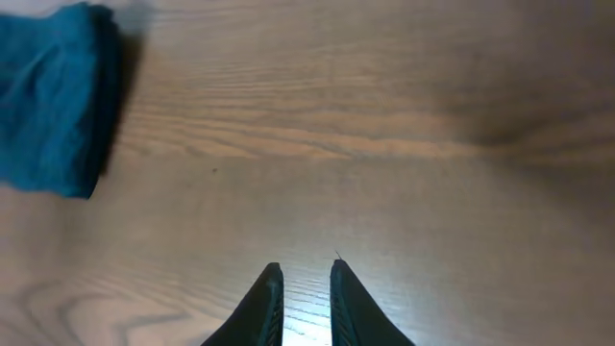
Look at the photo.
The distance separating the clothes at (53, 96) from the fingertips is 44.2 centimeters.
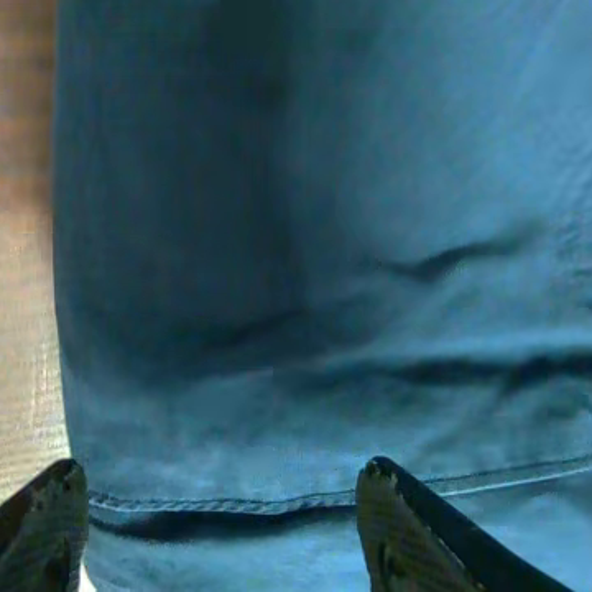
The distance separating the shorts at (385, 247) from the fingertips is 10.1 centimeters.
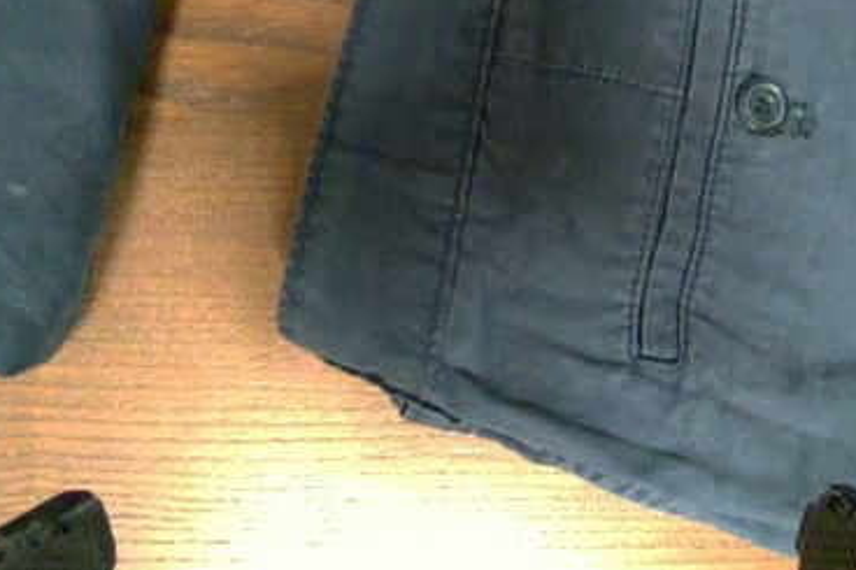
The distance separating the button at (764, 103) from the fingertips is 15.8 centimeters.
